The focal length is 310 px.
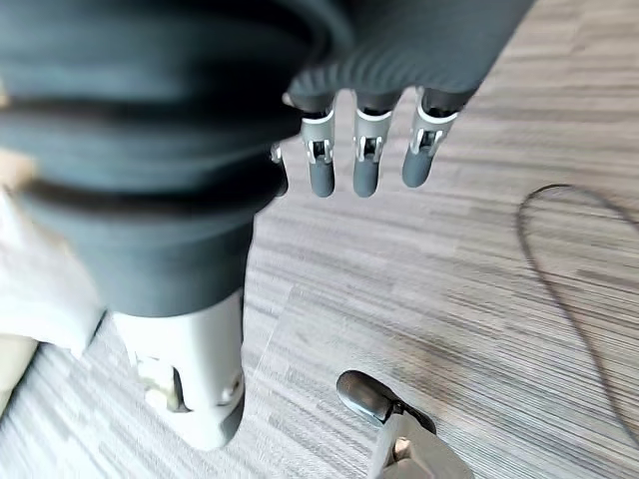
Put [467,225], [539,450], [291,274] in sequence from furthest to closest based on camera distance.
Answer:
[291,274]
[467,225]
[539,450]

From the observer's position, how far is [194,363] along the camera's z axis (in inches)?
2.54

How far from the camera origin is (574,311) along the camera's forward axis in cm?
52.7

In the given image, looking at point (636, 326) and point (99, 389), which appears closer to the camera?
point (636, 326)

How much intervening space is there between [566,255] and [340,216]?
44.8cm

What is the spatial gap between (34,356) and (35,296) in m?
0.364

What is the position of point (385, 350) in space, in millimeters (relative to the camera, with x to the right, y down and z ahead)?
(161, 191, 625)

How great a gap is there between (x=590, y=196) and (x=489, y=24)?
0.709 m

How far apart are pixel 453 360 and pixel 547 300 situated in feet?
0.619

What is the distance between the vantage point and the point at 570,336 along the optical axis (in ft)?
1.687

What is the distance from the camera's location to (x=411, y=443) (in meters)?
0.344

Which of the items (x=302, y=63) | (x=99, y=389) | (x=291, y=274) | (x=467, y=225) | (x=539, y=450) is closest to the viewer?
(x=302, y=63)

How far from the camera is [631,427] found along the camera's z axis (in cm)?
44.6

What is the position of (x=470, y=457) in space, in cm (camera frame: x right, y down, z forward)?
(27.0, 33.1, 51.3)

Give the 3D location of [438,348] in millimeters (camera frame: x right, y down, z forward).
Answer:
(249, 176, 587)

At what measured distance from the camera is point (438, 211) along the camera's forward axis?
68.1 centimetres

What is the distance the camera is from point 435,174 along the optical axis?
71.6 cm

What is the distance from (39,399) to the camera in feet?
3.389

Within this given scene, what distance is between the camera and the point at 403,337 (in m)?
0.618

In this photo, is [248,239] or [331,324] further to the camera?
[331,324]

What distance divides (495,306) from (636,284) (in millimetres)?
207

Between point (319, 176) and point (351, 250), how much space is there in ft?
1.851

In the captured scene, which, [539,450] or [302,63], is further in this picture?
[539,450]
